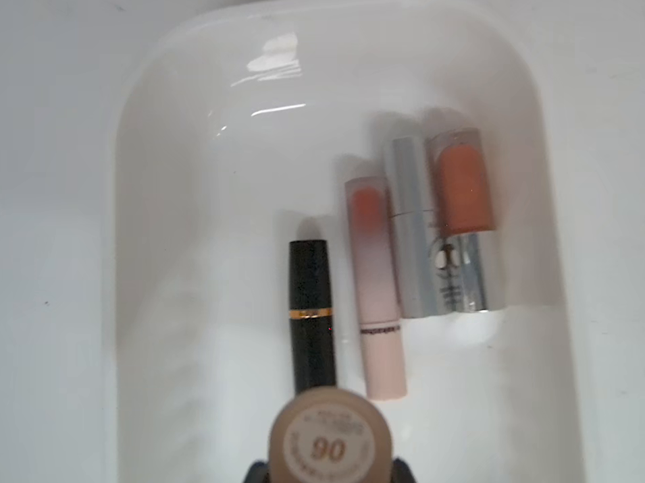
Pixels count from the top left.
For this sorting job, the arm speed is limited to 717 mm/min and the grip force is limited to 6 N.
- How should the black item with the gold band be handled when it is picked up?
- It should be gripped gently around its body so that its cap is not pulled off.
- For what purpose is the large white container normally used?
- Holding or storing small items
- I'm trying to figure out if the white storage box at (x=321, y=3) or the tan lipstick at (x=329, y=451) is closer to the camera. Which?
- The tan lipstick
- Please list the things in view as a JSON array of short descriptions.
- ["white tray", "black tube with a gold band", "pink cosmetic tube", "silver tube", "orange tube with a silver end", "tan round-ended item with a printed label"]
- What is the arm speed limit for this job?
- The arm speed is limited to 717 mm/min.
